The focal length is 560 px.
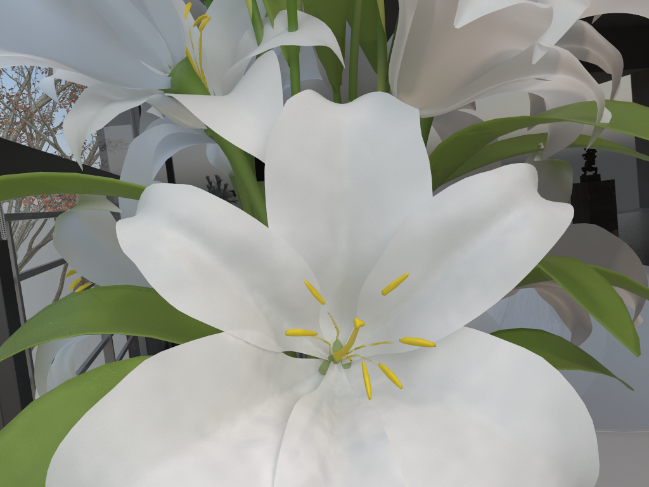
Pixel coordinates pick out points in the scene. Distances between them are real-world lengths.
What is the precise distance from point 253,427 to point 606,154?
177 inches

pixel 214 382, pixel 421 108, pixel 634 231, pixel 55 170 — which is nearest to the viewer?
pixel 214 382

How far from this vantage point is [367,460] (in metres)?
0.21

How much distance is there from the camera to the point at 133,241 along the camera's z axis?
8.5 inches

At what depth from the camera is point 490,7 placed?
0.64 feet

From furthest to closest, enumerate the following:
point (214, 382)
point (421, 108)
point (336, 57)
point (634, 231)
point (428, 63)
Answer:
point (634, 231) > point (336, 57) > point (421, 108) > point (428, 63) > point (214, 382)

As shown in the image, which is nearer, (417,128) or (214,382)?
(214,382)

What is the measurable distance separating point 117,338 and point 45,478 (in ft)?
7.88

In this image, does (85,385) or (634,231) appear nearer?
(85,385)

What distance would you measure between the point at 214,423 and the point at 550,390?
127 mm

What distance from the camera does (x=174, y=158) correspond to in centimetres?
354

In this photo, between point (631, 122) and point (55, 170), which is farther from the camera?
point (55, 170)

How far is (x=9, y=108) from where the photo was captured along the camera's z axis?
22.0 ft

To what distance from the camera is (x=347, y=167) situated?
0.24 meters

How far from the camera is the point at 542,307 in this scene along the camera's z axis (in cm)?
231

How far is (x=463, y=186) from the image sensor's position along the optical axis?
0.22 metres

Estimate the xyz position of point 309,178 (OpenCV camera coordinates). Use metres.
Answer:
(-0.01, -0.03, 0.24)

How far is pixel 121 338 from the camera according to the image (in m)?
2.53

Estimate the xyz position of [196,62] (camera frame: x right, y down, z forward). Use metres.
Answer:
(-0.08, -0.10, 0.33)

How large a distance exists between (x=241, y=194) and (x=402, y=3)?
0.16 metres

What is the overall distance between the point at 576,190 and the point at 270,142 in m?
4.31

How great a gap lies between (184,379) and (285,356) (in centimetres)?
6

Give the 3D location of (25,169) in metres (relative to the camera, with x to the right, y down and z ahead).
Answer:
(-0.63, -0.14, 1.19)
